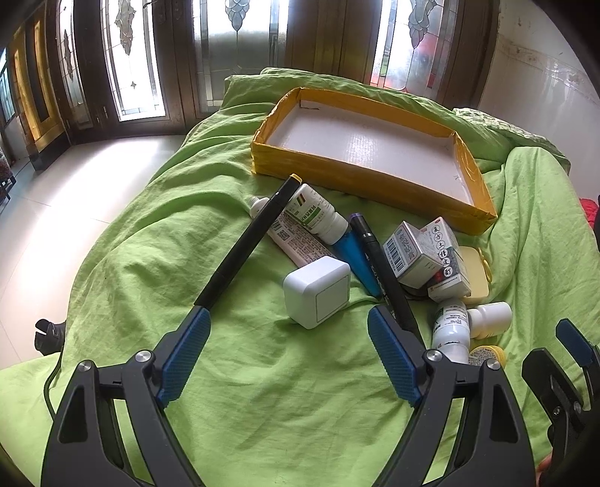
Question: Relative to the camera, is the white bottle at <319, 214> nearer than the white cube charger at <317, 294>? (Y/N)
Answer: N

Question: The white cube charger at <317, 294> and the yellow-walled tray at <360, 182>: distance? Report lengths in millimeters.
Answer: 139mm

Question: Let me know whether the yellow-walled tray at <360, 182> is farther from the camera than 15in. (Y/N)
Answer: N

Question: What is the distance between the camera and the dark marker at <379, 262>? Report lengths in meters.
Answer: 0.178m

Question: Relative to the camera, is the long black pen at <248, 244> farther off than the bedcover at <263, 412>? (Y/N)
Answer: Y

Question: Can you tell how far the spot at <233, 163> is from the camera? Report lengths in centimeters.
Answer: 25.0cm

